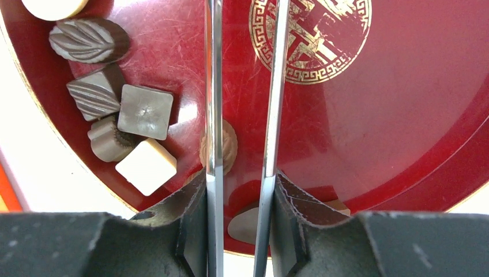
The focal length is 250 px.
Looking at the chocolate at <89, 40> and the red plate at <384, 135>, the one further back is the red plate.
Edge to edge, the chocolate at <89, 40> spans 2.1 centimetres.
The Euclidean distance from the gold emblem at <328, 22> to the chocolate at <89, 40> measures 12.9 centimetres.
